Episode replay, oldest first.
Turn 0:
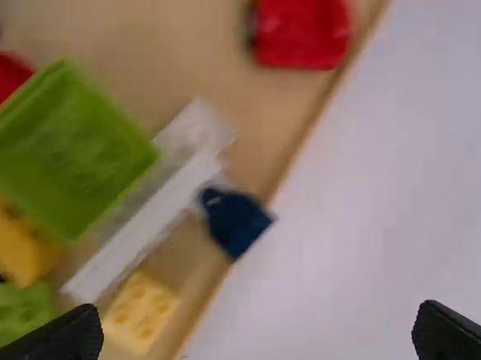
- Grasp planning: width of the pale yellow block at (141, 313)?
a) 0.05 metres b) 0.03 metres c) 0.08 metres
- b)
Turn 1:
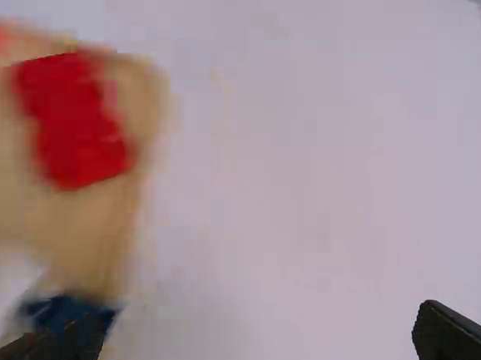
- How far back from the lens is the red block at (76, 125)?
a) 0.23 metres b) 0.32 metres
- a)
